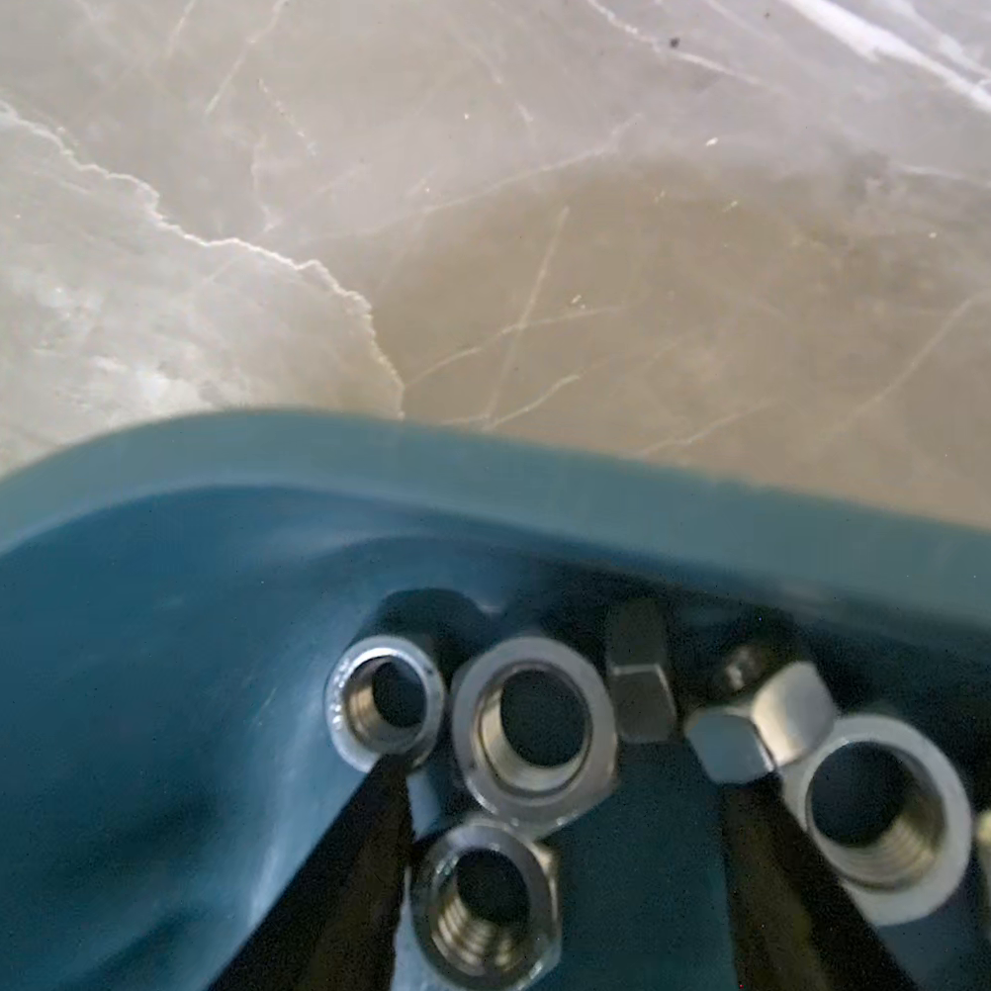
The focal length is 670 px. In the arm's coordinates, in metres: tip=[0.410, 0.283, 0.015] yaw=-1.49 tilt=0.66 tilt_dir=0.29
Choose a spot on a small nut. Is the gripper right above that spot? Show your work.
Small nut: pixel (746, 735)
Where the gripper would land: (548, 790)
Error right in the picture ≈ 0.027 m
Error up in the picture ≈ 0.010 m
Picture right, in the arm's axes = (cos(yaw), sin(yaw)) = (cos(-1.49), sin(-1.49)) = (0.081, -0.997)
Picture up, in the arm's axes = (-sin(yaw), cos(yaw)) = (0.997, 0.081)
Move = error right × picture right + error up × picture up = 0.027 × (0.081, -0.997) + 0.010 × (0.997, 0.081) = (0.012, -0.026) m
Goal = tip + move = (0.410, 0.283) + (0.012, -0.026) = (0.422, 0.257) m
Length of the move = √(0.012² + (-0.026)²) = 0.029 m
Lined up (within 0.02 m)? 0.029 ≥ 0.02, so no
